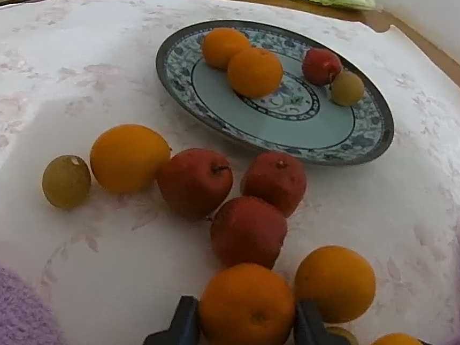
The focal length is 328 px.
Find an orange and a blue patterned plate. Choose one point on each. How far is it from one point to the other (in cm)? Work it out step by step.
Orange: at (247, 309), depth ≈ 10.4 cm
Blue patterned plate: at (365, 149), depth ≈ 19.8 cm
Difference across the image ≈ 10.8 cm
Depth difference = 19.8 − 10.4 = 9.4 cm
Distance = √(difference across the image² + depth difference²) = √(10.8² + 9.4²) = 14.3 cm
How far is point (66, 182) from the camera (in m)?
0.125
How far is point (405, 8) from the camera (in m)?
0.523
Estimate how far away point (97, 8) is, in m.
0.263
